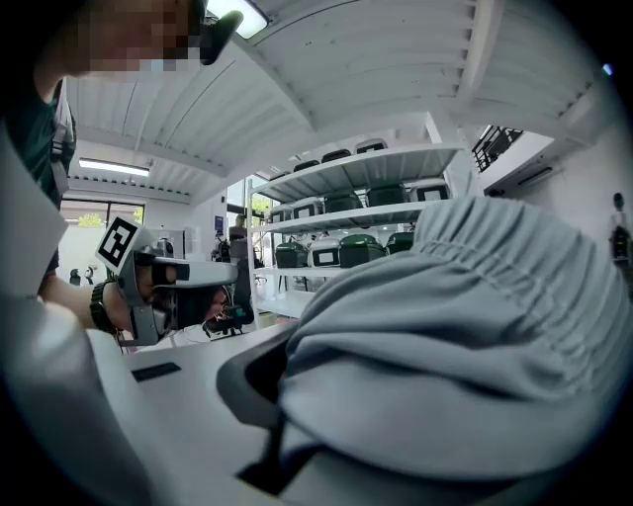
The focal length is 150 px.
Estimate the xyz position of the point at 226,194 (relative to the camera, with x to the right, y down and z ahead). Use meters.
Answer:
(-3.054, -1.868, 4.387)

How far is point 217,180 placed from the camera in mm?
2590

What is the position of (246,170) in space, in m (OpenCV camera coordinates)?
(-1.228, -1.371, 2.255)

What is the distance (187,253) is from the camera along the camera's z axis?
307.5 cm

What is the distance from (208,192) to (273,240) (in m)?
3.592

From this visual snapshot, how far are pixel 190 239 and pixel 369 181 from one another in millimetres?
4253

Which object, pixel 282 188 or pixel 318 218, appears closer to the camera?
pixel 318 218

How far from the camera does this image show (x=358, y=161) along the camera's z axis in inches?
38.81

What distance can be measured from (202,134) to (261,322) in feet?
8.656

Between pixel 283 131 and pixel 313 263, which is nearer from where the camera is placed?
pixel 313 263

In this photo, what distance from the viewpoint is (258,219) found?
554.0 centimetres

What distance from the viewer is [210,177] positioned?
2633 mm

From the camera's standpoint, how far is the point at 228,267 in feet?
0.514

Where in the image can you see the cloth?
[445, 337]

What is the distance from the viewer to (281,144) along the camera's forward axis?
191.6 cm

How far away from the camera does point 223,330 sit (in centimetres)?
135.2

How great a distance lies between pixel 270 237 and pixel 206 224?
278.7cm

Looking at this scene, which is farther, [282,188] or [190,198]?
[190,198]
